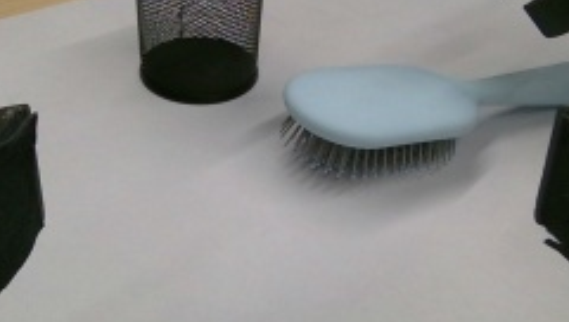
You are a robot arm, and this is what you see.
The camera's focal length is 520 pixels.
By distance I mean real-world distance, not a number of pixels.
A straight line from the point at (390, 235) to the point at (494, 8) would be 34.7 cm long.
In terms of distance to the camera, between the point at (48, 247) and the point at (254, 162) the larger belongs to the point at (254, 162).
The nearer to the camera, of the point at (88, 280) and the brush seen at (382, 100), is the point at (88, 280).
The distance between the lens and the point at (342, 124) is 26.2 cm.
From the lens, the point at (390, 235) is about 26.6 cm away.
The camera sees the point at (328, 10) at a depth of 46.7 cm.
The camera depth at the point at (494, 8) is 51.2 cm.
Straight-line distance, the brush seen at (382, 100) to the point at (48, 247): 18.8 cm.
